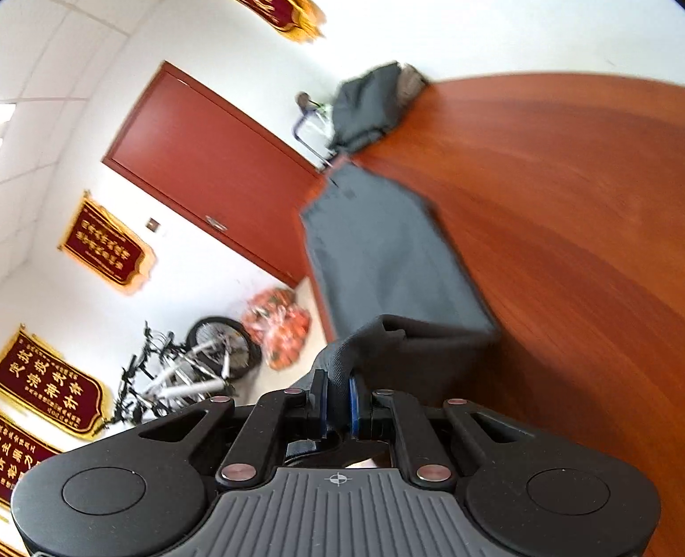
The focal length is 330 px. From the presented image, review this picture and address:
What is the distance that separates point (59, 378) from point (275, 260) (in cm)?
210.9

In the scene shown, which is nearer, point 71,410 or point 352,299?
point 352,299

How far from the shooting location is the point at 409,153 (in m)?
0.759

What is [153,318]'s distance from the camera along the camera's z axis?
9.087ft

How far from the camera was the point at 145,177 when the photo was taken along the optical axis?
2232 mm

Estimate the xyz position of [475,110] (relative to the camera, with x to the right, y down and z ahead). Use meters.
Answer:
(0.290, -0.373, 0.622)

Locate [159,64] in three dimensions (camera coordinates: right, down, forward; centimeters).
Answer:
(-136.1, -164.1, 183.7)

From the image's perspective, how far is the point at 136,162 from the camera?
2.154 m

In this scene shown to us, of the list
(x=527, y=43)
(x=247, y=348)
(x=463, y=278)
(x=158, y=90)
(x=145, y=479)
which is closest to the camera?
(x=145, y=479)

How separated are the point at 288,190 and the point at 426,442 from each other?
2682 millimetres

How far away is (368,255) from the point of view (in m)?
0.604

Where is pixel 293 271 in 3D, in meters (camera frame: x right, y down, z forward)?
(-0.440, -0.063, 2.947)

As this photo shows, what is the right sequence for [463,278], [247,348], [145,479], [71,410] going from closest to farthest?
1. [145,479]
2. [463,278]
3. [71,410]
4. [247,348]

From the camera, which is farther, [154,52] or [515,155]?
[154,52]

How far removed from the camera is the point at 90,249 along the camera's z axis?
7.616ft

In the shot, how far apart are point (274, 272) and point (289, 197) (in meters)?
0.693

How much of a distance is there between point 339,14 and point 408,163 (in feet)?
2.270

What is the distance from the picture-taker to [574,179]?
33.5 cm

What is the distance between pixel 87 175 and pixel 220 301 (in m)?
1.692

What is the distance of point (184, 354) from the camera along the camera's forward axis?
2347mm

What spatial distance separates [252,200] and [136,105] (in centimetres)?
128.2

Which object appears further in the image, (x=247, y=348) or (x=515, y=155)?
(x=247, y=348)

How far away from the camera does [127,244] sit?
7.957ft
